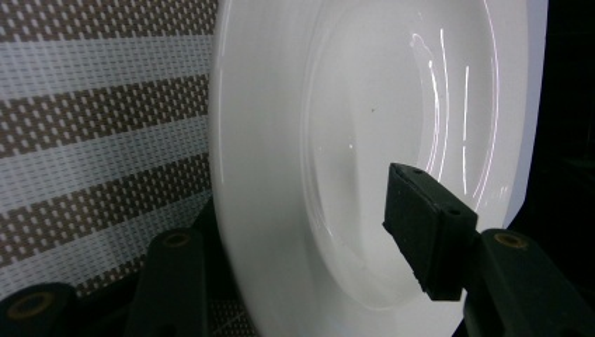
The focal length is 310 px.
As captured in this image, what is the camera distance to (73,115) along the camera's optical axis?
70 millimetres

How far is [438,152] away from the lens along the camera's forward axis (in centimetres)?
17.4

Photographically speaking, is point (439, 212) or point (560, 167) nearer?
point (439, 212)

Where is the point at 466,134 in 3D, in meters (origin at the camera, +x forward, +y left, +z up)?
(0.179, -0.101, 0.021)

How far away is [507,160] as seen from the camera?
0.613 ft

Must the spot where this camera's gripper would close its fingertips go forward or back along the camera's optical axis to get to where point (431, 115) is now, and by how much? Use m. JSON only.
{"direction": "forward", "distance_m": 0.054}

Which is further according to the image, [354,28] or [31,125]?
[354,28]

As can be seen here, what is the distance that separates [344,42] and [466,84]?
0.331 feet

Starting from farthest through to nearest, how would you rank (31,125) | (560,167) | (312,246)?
(560,167) > (312,246) > (31,125)

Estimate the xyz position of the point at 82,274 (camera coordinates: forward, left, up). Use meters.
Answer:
(0.075, 0.053, -0.026)

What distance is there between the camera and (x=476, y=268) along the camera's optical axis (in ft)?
0.225

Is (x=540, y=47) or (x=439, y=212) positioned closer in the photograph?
(x=439, y=212)

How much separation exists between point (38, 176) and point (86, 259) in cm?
2.3

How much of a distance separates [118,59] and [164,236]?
4.5 centimetres

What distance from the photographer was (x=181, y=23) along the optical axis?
8.3cm

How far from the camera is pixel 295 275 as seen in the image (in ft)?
0.270

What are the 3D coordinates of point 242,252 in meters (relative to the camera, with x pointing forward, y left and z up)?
(0.064, 0.011, -0.018)

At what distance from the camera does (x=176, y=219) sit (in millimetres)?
89

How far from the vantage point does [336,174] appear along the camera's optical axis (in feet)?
0.401

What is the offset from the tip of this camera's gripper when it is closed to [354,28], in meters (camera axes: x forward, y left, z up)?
(0.003, -0.013, 0.061)

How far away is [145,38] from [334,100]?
0.065 m

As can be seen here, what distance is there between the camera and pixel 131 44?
7.6 cm

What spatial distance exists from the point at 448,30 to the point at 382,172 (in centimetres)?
8.1

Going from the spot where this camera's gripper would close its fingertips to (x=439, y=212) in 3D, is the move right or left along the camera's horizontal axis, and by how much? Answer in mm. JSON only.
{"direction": "right", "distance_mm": 25}

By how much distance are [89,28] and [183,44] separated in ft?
0.072

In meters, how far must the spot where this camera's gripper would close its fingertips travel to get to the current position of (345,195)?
0.020

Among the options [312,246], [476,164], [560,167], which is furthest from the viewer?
[560,167]
